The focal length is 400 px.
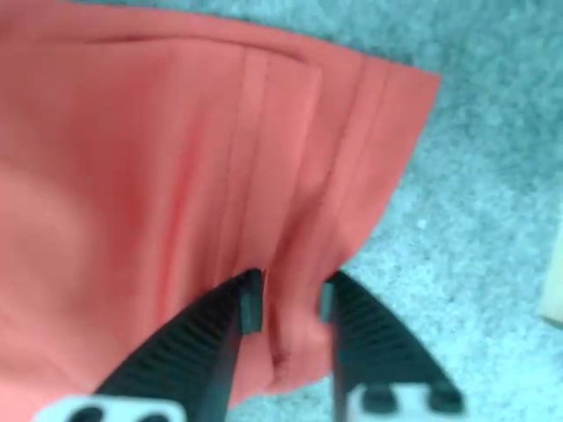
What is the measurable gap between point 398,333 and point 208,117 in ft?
0.26

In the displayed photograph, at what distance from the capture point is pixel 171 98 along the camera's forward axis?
0.393 ft

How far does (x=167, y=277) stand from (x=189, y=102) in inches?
2.30

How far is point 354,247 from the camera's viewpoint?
0.439 ft

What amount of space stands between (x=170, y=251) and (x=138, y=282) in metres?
0.02

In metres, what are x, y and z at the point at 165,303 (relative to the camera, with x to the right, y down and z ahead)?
(-0.038, 0.033, 0.139)

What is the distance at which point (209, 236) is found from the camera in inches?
5.19

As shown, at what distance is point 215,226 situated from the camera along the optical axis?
5.16 inches

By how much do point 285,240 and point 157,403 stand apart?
0.07 meters

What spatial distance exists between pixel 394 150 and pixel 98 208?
96 mm

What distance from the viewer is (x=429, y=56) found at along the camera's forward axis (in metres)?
0.13

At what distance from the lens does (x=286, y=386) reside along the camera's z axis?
0.486 ft

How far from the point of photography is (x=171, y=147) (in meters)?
0.12

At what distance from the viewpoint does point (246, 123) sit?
0.12 metres

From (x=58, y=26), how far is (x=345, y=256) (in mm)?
111

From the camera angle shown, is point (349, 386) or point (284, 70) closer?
point (349, 386)

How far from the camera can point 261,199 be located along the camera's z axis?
12.8 centimetres

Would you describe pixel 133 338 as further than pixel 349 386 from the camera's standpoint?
Yes

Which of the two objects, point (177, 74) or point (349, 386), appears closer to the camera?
point (349, 386)

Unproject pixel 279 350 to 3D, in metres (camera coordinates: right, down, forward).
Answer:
(0.002, 0.050, 0.141)

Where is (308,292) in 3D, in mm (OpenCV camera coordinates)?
(11, 28, 133)
